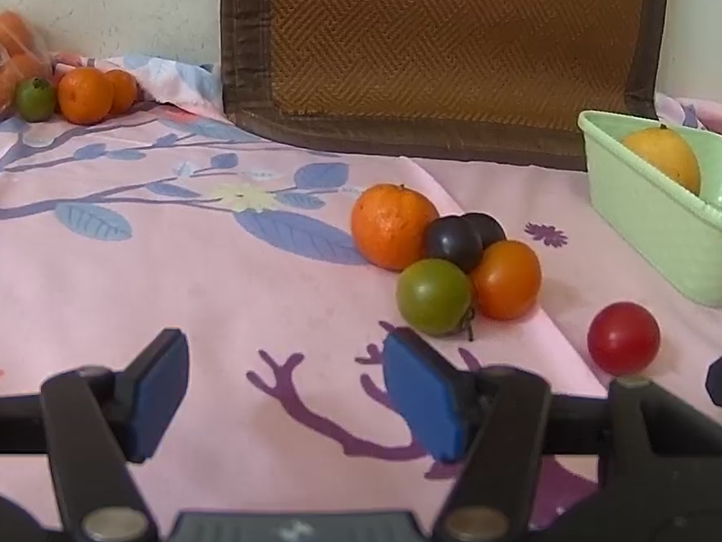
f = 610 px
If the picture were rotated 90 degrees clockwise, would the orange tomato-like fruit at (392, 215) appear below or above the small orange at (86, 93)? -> below
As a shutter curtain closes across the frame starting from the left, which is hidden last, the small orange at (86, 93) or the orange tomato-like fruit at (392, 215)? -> the orange tomato-like fruit
